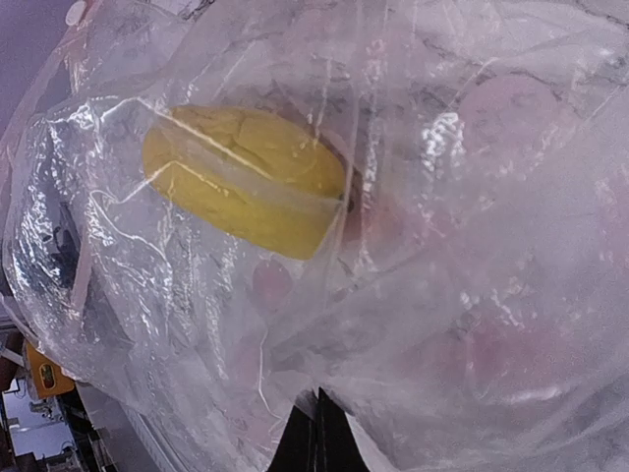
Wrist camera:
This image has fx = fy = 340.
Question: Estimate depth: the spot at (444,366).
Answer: 10.2 centimeters.

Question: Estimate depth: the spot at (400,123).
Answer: 10.4 centimeters.

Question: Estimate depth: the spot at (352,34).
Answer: 11.3 centimeters.

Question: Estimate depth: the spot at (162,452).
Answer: 28.1 centimeters.

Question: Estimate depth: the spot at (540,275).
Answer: 7.8 centimeters.

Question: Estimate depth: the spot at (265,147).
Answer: 11.6 centimeters.

